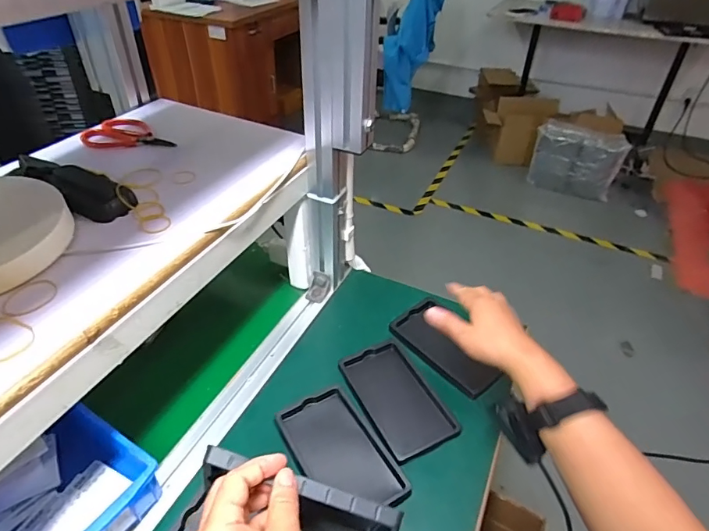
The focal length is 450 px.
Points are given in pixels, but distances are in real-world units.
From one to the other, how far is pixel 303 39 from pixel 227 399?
44.0 cm

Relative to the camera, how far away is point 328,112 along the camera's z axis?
0.545m

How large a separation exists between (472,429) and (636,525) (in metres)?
0.202

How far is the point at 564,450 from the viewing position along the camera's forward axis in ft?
1.413

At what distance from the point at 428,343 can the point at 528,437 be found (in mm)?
199

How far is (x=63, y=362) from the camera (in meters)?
0.350

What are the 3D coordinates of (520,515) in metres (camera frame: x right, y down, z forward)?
(0.307, 0.463, 0.842)

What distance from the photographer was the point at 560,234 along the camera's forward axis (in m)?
2.097

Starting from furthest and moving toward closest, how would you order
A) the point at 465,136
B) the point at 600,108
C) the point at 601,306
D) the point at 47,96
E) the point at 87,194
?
the point at 465,136 > the point at 600,108 > the point at 601,306 > the point at 47,96 > the point at 87,194

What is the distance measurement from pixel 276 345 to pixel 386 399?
0.175m

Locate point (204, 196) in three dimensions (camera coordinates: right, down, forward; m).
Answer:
(-0.169, -0.078, 0.511)

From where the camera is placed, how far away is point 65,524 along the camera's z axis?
1.466 feet

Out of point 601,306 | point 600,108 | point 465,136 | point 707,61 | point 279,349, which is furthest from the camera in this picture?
point 465,136

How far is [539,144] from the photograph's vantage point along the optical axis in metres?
2.287

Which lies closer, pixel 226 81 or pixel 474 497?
pixel 474 497

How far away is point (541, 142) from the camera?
2.280 metres

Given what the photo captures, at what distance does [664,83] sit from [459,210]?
1.156 metres

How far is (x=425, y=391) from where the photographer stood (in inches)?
23.29

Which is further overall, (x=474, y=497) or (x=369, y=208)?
(x=369, y=208)

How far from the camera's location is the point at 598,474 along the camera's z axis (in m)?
0.407

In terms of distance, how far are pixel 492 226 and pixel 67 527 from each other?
6.547 feet

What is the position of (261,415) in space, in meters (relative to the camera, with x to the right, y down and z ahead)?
(-0.113, 0.183, 0.556)

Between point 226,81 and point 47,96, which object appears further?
point 226,81
